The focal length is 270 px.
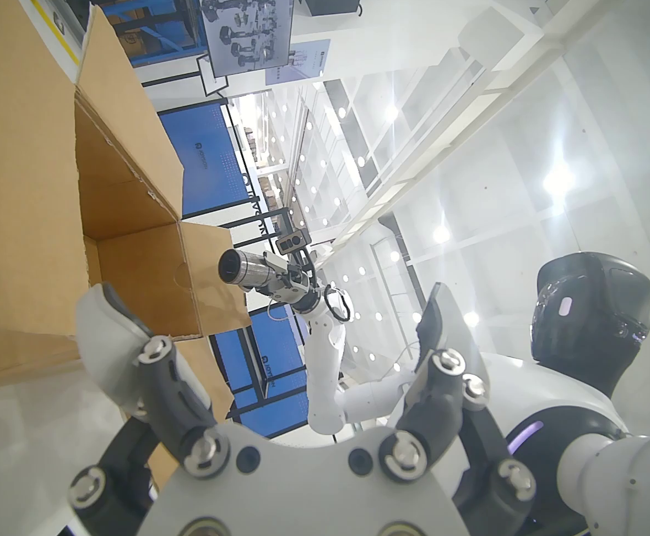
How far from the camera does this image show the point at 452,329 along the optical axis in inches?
3.89

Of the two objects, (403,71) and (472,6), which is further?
(403,71)

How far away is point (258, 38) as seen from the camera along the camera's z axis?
7.669 ft

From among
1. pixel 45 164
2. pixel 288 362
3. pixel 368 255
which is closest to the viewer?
pixel 45 164

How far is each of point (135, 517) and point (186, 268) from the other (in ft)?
1.54

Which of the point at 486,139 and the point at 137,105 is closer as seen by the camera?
the point at 137,105

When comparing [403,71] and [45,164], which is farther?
[403,71]

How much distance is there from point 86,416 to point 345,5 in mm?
4251

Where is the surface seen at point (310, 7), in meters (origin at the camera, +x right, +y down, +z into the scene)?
(-0.149, -2.963, 2.899)

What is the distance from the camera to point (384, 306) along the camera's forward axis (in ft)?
21.55

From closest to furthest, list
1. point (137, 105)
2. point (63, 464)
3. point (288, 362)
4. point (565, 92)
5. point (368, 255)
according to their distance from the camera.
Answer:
point (63, 464) < point (137, 105) < point (288, 362) < point (565, 92) < point (368, 255)

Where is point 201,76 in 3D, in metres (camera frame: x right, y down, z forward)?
(-1.301, -2.029, 2.657)

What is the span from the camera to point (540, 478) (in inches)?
11.60

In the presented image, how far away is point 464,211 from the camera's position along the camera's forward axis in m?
5.52

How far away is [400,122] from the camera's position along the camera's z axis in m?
4.97

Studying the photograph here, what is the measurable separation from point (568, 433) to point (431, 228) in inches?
238.84

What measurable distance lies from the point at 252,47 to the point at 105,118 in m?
2.92

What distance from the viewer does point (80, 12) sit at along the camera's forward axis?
1652 millimetres

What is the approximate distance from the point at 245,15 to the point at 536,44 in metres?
4.70

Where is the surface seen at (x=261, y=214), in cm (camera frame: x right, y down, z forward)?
(-28.3, -23.7, 116.4)

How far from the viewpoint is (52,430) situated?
256 mm

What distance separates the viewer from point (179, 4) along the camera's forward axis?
186.0 centimetres

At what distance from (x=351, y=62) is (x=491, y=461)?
4620 mm
